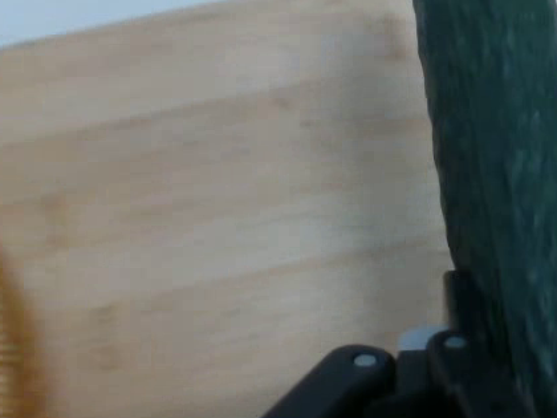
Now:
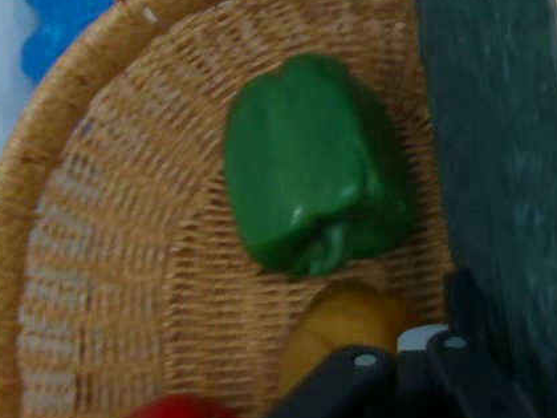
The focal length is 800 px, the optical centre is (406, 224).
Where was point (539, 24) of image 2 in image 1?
moved
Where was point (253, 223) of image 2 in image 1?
out of view
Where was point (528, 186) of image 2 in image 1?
moved
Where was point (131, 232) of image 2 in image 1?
out of view
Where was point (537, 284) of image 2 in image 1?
moved
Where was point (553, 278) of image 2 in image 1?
moved
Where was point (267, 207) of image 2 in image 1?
out of view
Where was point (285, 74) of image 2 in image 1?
out of view
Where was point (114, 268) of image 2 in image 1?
out of view
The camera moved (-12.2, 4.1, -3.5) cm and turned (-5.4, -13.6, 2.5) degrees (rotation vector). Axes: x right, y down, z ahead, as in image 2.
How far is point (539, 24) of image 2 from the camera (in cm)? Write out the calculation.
Match in image 1: it moved, so can't triangulate
Estimated depth ~ 18.0 cm
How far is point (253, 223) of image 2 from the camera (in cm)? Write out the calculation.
Match in image 1: out of view, so can't triangulate
Estimated depth ~ 32.0 cm
